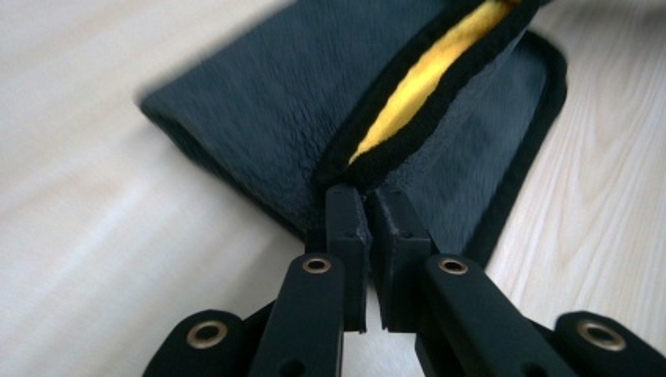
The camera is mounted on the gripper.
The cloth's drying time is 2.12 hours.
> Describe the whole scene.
A black gripper with two jaws is pinching a folded, dark grey cloth with black edging. A strip of the cloth's yellow side shows near the top. It all sits over a pale surface with a wood-grain pattern.
> Please report the distance between the lens and the spot at column 415, row 299. No need to be exact.
about 0.08 metres
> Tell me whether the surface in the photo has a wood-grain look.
Yes, it does.
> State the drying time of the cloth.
2.12 hours
> Which is nearer in depth, the cloth at pixel column 443, row 88 or the spot at column 625, row 87?
the cloth at pixel column 443, row 88
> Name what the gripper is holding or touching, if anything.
A dark grey and yellow cloth.
> I want to know how far the spot at column 556, row 120 is from the camera. No need to be exact.
about 0.19 metres
> What's the range from the camera to the spot at column 511, row 66? No need to be exact.
about 0.20 metres
